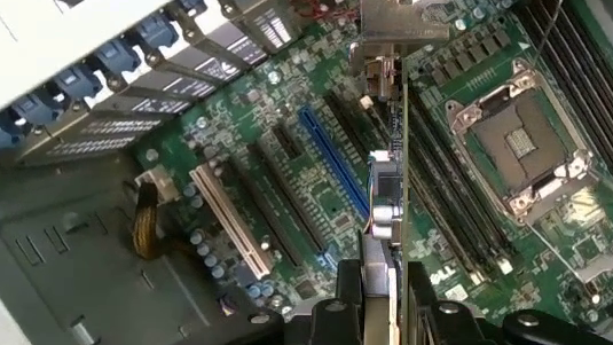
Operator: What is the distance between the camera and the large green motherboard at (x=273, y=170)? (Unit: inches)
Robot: 11.9 in
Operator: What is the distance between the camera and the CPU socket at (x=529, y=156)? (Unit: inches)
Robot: 12.2 in
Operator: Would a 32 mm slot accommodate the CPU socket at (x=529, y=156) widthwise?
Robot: nope
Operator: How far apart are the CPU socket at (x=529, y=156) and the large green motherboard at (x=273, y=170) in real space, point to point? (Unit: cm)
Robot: 17.6 cm
